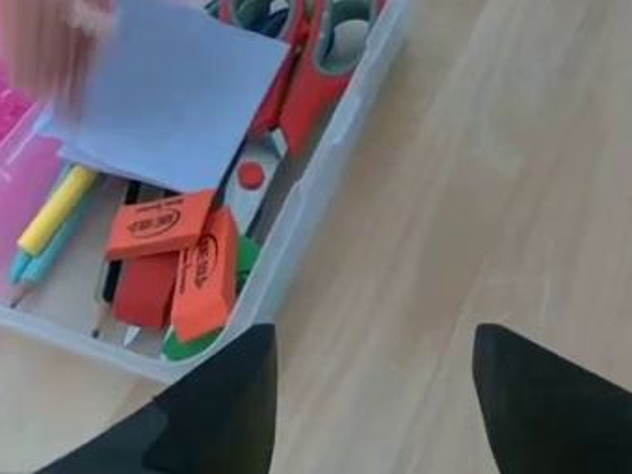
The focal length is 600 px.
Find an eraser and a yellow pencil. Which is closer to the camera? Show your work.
Eraser: at (157, 225), depth ≈ 21.3 cm
Yellow pencil: at (65, 197), depth ≈ 23.7 cm
Compare the depths: 21.3 < 23.7
Closer: eraser
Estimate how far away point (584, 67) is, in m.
0.26
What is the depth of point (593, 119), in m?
0.24
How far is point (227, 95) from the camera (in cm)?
23.7
